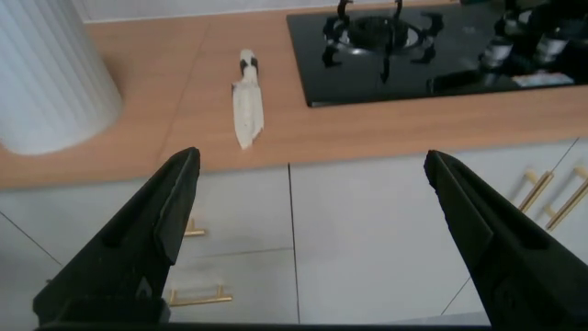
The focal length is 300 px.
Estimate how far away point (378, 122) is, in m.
0.414
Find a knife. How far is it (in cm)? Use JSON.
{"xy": [245, 101], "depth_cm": 42.9}
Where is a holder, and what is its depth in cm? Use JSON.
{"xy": [50, 78], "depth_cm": 33.8}
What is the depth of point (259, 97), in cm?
43.7
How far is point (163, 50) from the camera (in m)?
0.589
